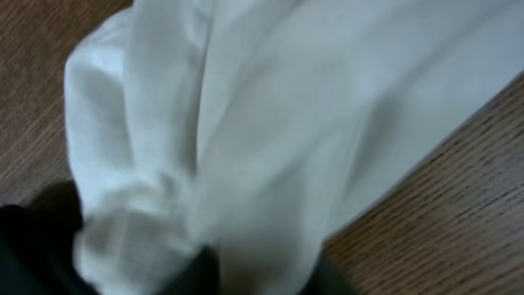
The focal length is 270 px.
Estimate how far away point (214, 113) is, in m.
0.095
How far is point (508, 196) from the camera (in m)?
0.088
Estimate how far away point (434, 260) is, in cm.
9.3
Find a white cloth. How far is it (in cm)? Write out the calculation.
Location: (270, 123)
Opposite edges: (68, 147), (434, 147)
Apparent size = 434 - 68 = 366 px
Actual size ≈ 13.3 cm
Distance = focal length * actual size / apparent size = 270 * 13.3 / 366 = 9.8 cm
